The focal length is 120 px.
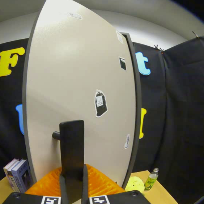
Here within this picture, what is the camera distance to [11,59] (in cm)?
64.2

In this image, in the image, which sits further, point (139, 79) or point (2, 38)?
point (2, 38)

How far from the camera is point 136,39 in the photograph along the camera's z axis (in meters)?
0.945

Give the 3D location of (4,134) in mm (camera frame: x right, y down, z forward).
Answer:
(-632, 233, 560)

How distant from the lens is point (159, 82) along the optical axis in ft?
3.019

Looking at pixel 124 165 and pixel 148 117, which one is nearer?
pixel 124 165

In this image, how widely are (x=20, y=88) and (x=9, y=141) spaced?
16.89 inches

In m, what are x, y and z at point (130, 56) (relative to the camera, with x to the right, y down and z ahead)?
(0.094, -0.162, 0.344)

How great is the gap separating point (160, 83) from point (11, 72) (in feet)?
3.833

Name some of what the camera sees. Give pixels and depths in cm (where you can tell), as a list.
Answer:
- yellow-green ball [134,185]: 47.8 cm
- white shoe cabinet door [73,71]
- small green bottle [151,179]: 43.6 cm

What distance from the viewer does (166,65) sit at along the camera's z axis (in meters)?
0.937

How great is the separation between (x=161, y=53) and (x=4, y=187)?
166.8 cm

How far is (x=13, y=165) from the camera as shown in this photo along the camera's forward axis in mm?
334

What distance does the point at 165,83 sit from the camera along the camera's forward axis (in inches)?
36.92

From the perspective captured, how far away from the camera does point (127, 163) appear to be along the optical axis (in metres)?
0.320

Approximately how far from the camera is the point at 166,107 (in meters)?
0.912

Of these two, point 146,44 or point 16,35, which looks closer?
point 16,35

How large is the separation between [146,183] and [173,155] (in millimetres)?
475
